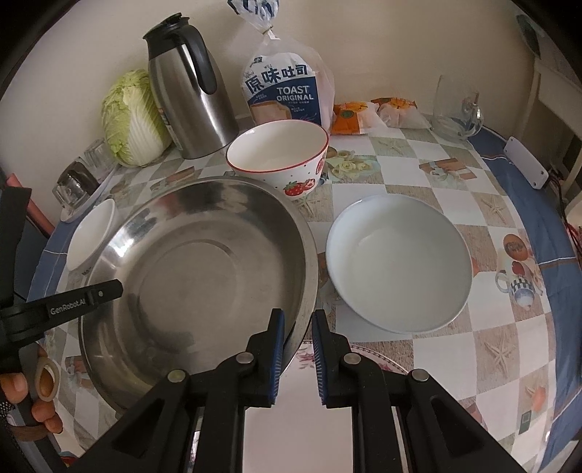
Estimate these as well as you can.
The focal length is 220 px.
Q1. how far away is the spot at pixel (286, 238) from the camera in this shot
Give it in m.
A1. 0.170 metres

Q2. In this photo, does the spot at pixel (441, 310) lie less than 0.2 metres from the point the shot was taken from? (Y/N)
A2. Y

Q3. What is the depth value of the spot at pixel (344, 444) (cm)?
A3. 12.1 centimetres

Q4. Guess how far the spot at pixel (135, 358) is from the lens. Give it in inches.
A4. 5.8 inches

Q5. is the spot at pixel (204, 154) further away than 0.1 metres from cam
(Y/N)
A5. Y

